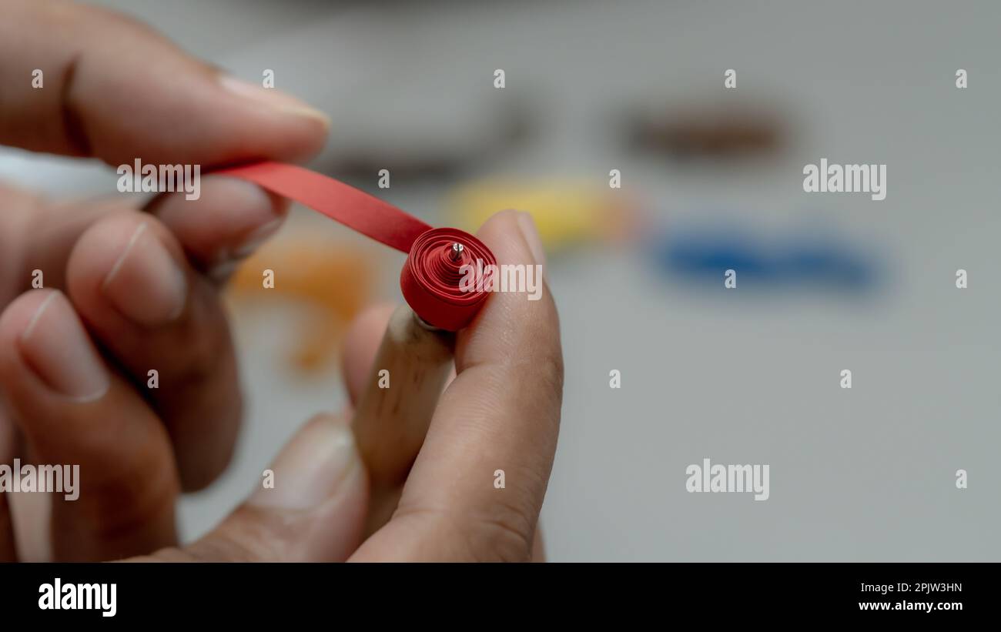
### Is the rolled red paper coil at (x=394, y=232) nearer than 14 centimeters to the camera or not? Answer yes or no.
no

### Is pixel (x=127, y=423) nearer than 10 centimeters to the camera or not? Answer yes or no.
no

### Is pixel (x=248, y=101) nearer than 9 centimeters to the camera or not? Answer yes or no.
no

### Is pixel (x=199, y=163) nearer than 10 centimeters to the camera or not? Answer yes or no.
no

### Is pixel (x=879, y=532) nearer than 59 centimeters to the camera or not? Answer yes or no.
yes

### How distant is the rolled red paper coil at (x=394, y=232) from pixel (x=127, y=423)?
They're about 70 millimeters apart.

